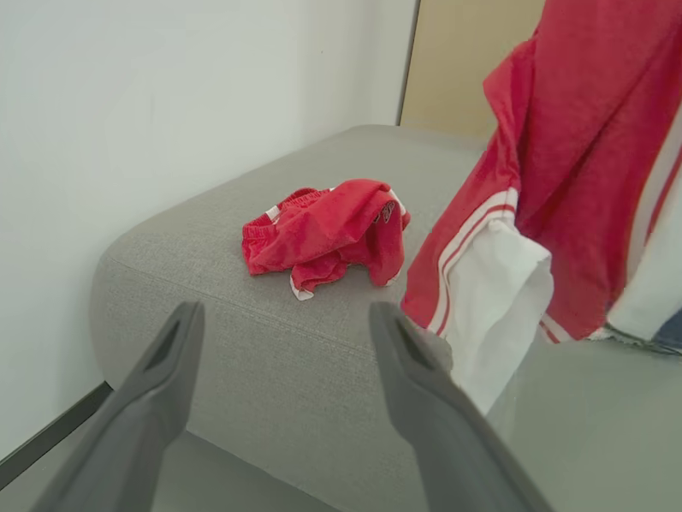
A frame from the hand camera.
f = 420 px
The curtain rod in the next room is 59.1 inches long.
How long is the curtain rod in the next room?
59.1 inches

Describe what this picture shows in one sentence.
Two gripper fingers reach toward a grey upholstered seat with a crumpled red garment on it, while more red and white fabric hangs on the right.

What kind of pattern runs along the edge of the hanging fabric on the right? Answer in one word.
Stripes

Depth-wise, pixel 198,425 or pixel 489,18: which comes first? Answer in a sentence.
Pixel 198,425 is closer.

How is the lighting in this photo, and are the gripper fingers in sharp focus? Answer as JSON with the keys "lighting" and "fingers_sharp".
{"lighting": "bright", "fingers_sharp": false}

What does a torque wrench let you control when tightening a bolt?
It lets you control how much turning force is applied to the bolt.

